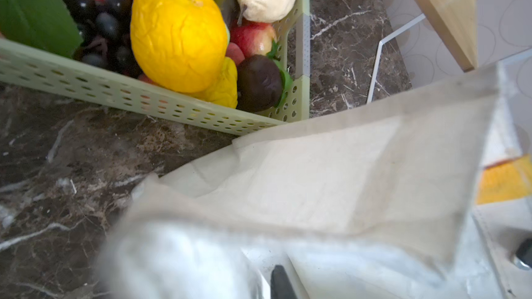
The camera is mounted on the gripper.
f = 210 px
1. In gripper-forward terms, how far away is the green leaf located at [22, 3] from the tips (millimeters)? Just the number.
96
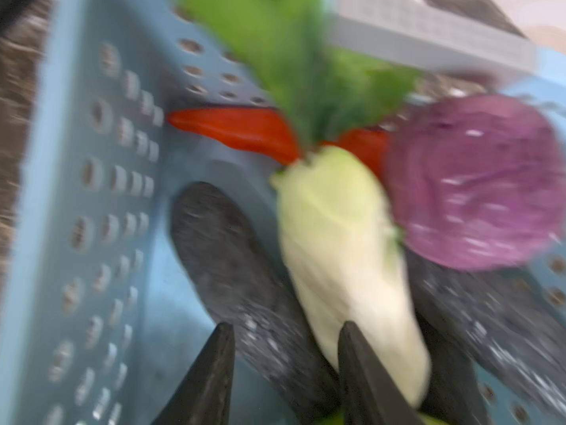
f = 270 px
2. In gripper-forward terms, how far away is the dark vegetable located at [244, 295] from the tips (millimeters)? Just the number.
20
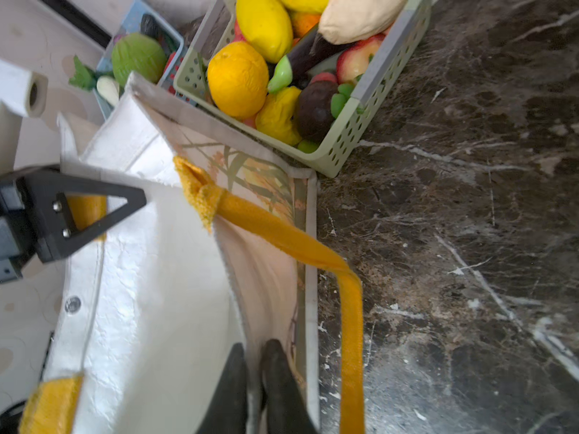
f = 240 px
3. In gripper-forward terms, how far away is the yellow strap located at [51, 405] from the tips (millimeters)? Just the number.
46
